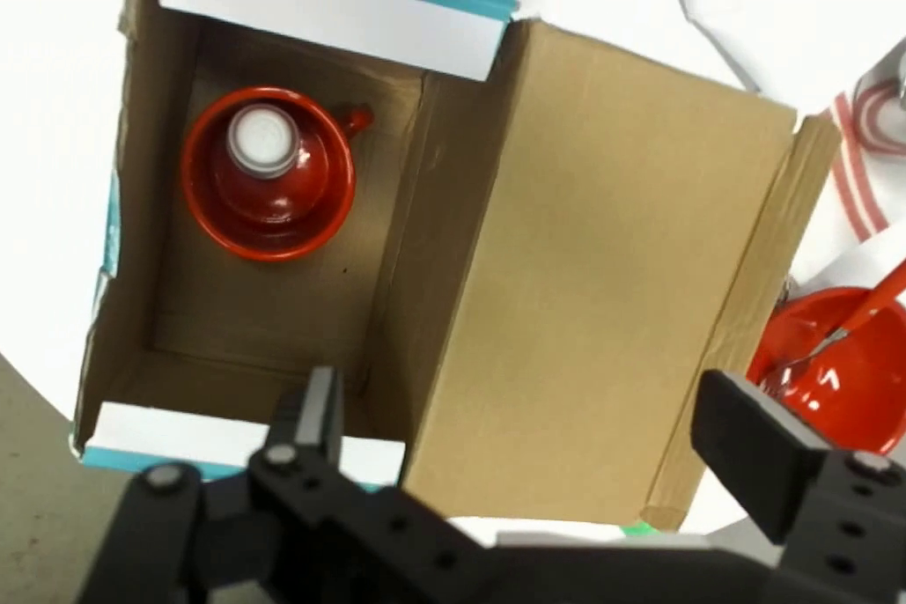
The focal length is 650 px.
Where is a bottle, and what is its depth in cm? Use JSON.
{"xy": [262, 140], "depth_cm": 35.2}
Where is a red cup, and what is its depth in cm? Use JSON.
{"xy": [324, 199], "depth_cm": 38.2}
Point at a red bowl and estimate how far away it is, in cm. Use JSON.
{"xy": [878, 414], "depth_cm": 49.9}
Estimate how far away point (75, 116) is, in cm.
39.3
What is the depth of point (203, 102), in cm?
39.8
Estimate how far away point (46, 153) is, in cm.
39.7
